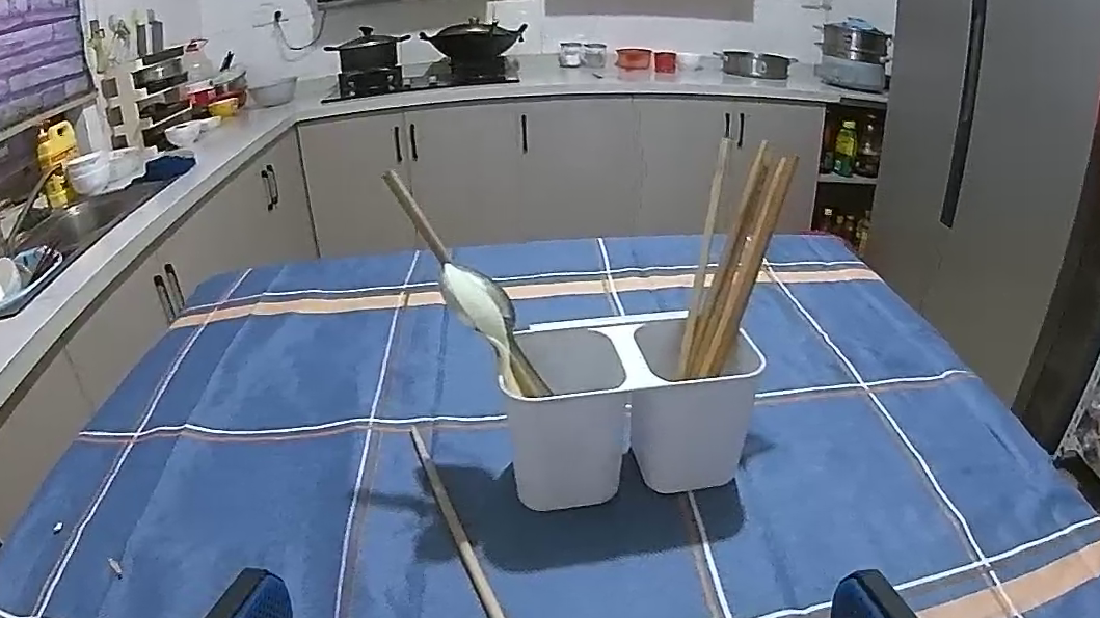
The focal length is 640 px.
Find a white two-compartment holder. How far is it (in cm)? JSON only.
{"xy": [639, 411], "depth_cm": 36.2}
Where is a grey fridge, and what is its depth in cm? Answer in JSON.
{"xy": [1014, 74], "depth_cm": 116.6}
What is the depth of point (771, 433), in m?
0.454
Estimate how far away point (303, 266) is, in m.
0.711
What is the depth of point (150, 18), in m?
1.700
